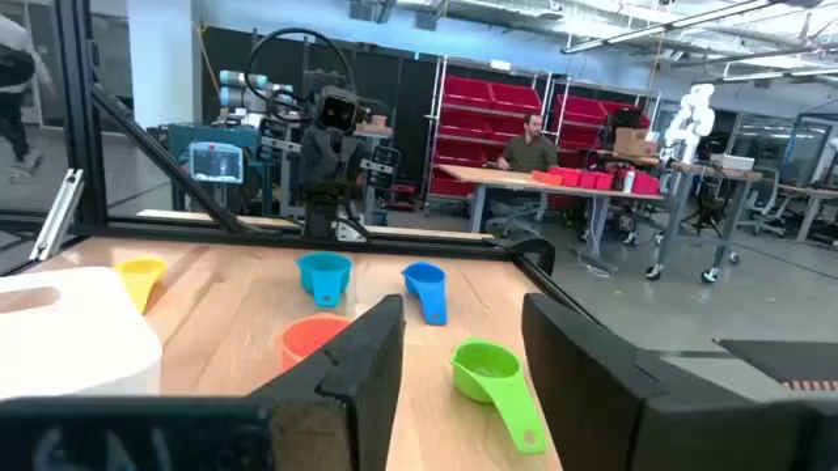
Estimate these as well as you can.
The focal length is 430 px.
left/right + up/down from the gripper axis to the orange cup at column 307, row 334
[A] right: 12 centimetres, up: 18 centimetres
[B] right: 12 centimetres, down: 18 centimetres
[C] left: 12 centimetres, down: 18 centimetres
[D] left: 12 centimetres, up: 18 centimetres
C
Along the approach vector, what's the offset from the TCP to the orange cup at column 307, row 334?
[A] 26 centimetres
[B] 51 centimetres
A
